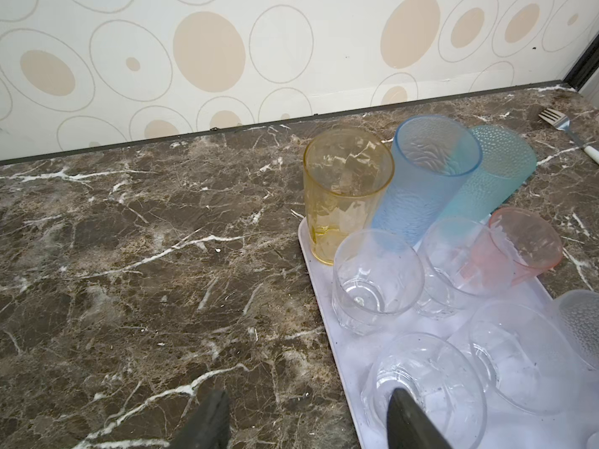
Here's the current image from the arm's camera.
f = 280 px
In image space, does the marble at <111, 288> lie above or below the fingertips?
Above.
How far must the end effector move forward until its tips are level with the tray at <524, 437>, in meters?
0.10 m.
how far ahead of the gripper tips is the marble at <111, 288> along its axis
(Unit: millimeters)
225 mm.
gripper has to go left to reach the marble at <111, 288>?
Yes.
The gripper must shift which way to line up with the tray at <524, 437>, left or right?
Right.
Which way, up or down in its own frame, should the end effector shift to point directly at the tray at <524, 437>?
Down.
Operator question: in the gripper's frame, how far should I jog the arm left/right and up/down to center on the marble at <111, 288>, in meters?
Left: 0.23 m, down: 0.11 m.
